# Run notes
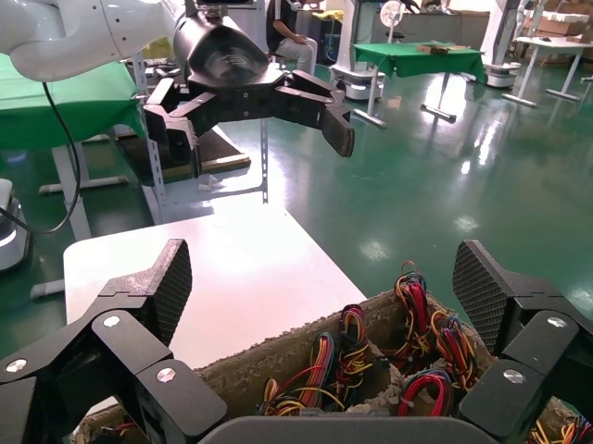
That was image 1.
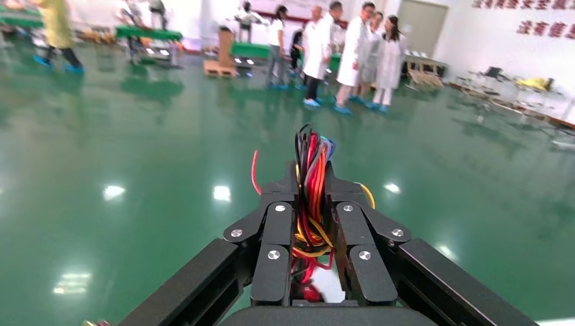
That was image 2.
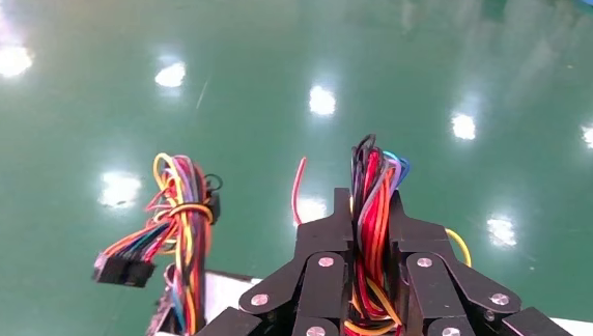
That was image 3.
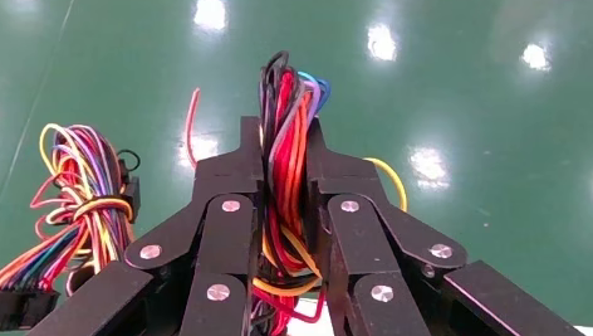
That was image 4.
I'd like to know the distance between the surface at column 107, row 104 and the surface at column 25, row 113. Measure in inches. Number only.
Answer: 8.8
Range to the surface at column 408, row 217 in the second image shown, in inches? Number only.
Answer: 85.7
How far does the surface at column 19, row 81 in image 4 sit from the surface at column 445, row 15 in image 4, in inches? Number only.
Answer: 61.7
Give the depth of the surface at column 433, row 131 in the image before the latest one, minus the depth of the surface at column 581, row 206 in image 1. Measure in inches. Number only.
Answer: -16.7
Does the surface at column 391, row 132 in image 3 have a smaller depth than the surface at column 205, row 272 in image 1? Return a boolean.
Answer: false
